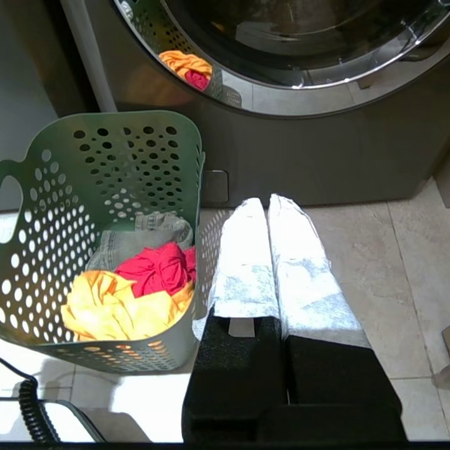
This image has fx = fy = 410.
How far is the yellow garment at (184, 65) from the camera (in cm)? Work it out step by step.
Real size ≈ 7.6 cm
Edge pixels: (161, 59), (211, 73)
Size in pixels = √((211 - 161)² + (73 - 59)²) = 52 px
Depth = focal length · real size / size in pixels = 410 · 7.6 / 52 = 59.9 cm
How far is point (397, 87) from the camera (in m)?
0.636
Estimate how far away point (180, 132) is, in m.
0.699
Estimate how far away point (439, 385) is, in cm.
72.5
